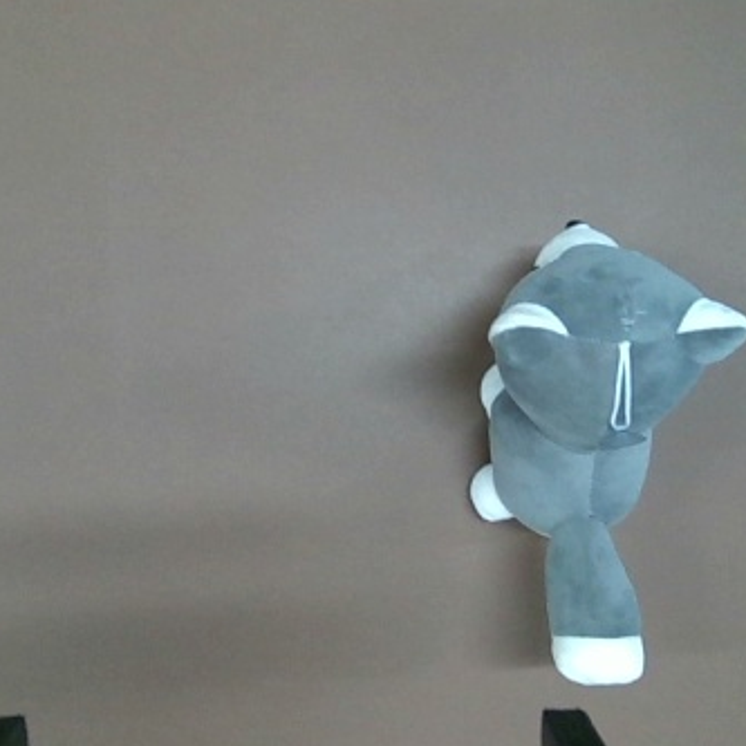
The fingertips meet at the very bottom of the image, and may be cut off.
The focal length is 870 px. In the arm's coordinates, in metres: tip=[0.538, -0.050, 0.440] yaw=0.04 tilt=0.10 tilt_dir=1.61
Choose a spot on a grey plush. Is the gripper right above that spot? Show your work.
Grey plush: at (608, 406)
Going straight down, the gripper lands at: (323, 483)
Error right in the picture ≈ 0.158 m
Error up in the picture ≈ 0.054 m
Picture right, in the arm's axes = (cos(yaw), sin(yaw)) = (cos(0.04), sin(0.04)) = (0.999, 0.040)
Picture up, in the arm's axes = (-sin(yaw), cos(yaw)) = (-0.040, 0.999)
Move = error right × picture right + error up × picture up = 0.158 × (0.999, 0.040) + 0.054 × (-0.040, 0.999) = (0.156, 0.060) m
Target = tip + move = (0.538, -0.050) + (0.156, 0.060) = (0.694, 0.010) m
Distance to move = √(0.156² + 0.060²) = 0.167 m
Lined up (within 0.02 m)? 0.167 ≥ 0.02, so no
